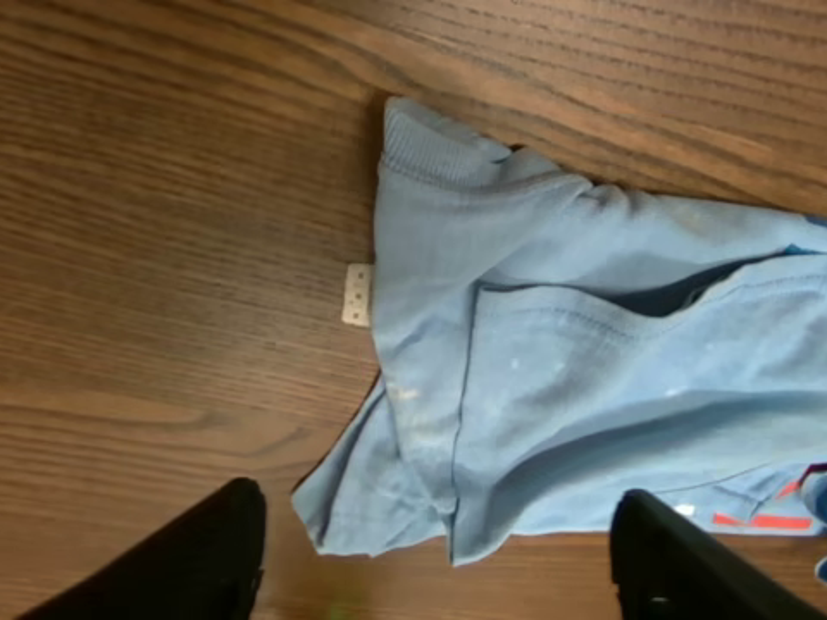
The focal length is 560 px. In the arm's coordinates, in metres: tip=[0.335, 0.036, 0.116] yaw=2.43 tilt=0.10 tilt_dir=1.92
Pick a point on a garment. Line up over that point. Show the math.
Garment: at (676, 347)
Spot straight below the gripper: (411, 248)
Gap right in the picture ~ 0.104 m
Gap up in the picture ~ -0.042 m
Picture right, in the arm's axes = (cos(yaw), sin(yaw)) = (cos(2.43), sin(2.43)) = (-0.757, 0.653)
Picture up, in the arm's axes = (-sin(yaw), cos(yaw)) = (-0.653, -0.757)
Move = gap right * picture right + gap up * picture up = 0.104 * (-0.757, 0.653) + (-0.042) * (-0.653, -0.757) = (-0.051, 0.100) m
New position = tip + move = (0.335, 0.036) + (-0.051, 0.100) = (0.284, 0.136) m
Length of the move = sqrt((-0.051)**2 + 0.100**2) = 0.112 m
Lined up before moving (within 0.02 m)? 0.112 >= 0.02, so no
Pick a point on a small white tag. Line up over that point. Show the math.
Small white tag: at (359, 274)
Spot straight below the gripper: (411, 248)
Gap right in the picture ~ -0.019 m
Gap up in the picture ~ -0.014 m
Picture right, in the arm's axes = (cos(yaw), sin(yaw)) = (cos(2.43), sin(2.43)) = (-0.757, 0.653)
Picture up, in the arm's axes = (-sin(yaw), cos(yaw)) = (-0.653, -0.757)
Move = gap right * picture right + gap up * picture up = -0.019 * (-0.757, 0.653) + (-0.014) * (-0.653, -0.757) = (0.024, -0.002) m
New position = tip + move = (0.335, 0.036) + (0.024, -0.002) = (0.359, 0.034) m
Length of the move = sqrt(0.024**2 + (-0.002)**2) = 0.024 m
Lined up before moving (within 0.02 m)? 0.024 >= 0.02, so no
